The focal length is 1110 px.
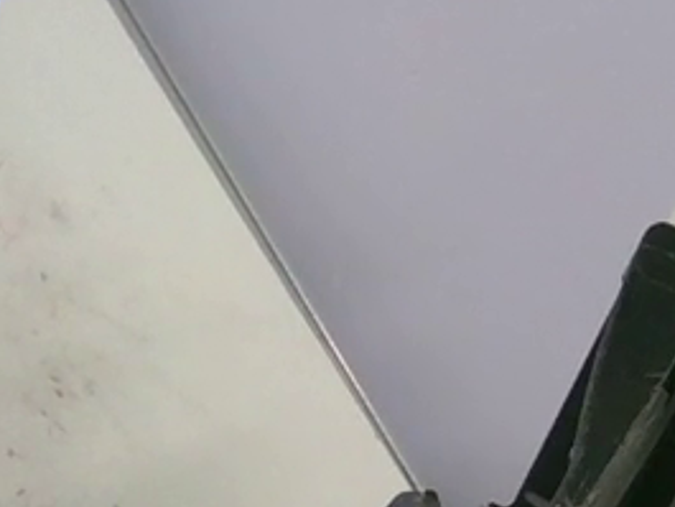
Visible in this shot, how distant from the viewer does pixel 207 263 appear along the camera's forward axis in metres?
0.769

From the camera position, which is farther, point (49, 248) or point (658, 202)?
point (658, 202)

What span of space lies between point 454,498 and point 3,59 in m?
0.448

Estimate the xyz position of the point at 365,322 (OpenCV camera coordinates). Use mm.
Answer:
(25, 56, 897)

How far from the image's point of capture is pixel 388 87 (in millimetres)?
873

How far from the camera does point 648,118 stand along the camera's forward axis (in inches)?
30.79

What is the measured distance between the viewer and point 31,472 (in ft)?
1.803

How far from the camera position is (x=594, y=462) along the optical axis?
223 mm

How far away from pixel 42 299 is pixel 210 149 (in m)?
0.289

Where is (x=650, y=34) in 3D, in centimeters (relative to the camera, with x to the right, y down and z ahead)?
(22.2, -15.5, 77.7)

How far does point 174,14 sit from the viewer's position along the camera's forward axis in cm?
95.4

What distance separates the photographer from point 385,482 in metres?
0.785

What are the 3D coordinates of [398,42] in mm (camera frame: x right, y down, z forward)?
(50, -158, 866)

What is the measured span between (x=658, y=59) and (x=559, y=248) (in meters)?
0.153

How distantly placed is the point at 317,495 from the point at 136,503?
0.508ft

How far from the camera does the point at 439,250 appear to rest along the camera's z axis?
86.4 centimetres

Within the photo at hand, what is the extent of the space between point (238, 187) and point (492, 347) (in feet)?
0.753

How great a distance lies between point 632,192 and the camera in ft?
2.592

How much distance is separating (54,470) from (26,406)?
0.115ft

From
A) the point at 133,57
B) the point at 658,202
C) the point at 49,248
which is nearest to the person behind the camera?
the point at 49,248

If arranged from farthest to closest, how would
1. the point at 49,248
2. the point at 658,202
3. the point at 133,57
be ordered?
the point at 133,57
the point at 658,202
the point at 49,248
